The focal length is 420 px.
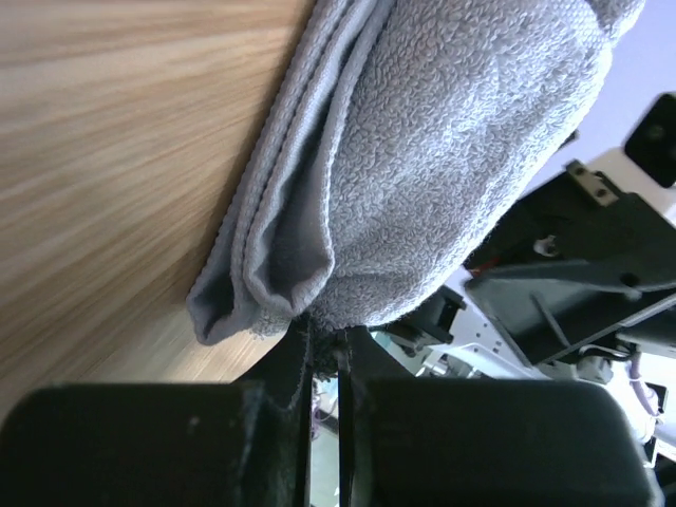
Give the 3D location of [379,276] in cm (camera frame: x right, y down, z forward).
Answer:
(1.3, 0.6, 12.9)

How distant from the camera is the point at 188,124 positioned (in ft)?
0.223

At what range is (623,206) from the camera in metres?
0.221

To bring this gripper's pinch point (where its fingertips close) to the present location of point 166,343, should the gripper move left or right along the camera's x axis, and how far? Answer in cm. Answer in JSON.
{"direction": "left", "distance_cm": 4.2}

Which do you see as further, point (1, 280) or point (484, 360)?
point (484, 360)

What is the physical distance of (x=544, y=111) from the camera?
0.116 metres

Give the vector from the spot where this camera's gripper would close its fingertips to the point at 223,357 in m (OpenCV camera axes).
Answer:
(-0.047, 0.026, 0.030)

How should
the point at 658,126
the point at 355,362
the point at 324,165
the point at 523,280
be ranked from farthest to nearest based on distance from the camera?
the point at 658,126
the point at 523,280
the point at 324,165
the point at 355,362

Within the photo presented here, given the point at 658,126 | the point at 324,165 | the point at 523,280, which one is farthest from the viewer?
the point at 658,126

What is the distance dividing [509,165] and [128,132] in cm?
10.3

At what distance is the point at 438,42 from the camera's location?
0.104 meters

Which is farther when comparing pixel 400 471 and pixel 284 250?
pixel 284 250

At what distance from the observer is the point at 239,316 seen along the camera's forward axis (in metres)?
0.116

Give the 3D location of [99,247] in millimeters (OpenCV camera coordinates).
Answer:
(-36, -1, 62)

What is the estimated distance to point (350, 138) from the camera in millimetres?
114

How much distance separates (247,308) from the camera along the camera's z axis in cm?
11.8

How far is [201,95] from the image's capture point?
0.067m

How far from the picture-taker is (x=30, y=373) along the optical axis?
2.39 inches

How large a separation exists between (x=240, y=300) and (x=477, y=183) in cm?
7.7

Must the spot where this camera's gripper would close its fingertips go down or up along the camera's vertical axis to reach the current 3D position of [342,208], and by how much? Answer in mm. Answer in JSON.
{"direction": "up", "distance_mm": 32}

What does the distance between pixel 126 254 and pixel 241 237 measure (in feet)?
0.127

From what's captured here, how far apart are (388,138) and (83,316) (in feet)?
0.270

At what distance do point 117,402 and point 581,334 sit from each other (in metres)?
0.222

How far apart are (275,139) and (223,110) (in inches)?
0.88

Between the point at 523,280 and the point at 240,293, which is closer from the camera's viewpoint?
the point at 240,293

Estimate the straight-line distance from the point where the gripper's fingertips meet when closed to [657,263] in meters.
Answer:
0.160

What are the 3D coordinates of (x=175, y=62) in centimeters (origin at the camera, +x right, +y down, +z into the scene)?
(-2.3, -2.7, 5.7)
